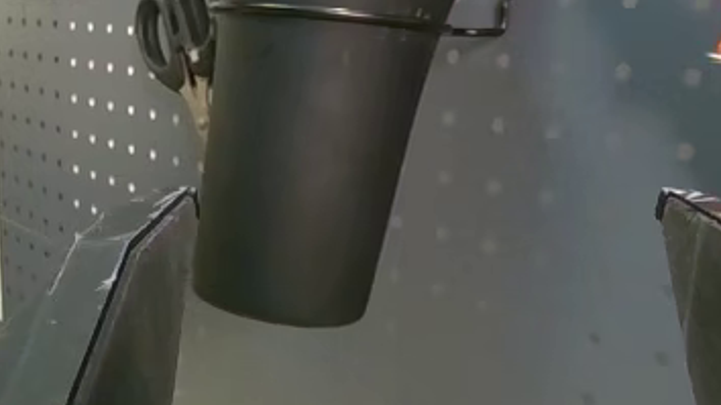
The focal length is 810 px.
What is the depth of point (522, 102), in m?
0.31
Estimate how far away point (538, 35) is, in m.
0.30
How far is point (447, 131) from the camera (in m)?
0.33
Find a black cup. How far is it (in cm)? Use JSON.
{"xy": [314, 119], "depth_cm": 24.7}
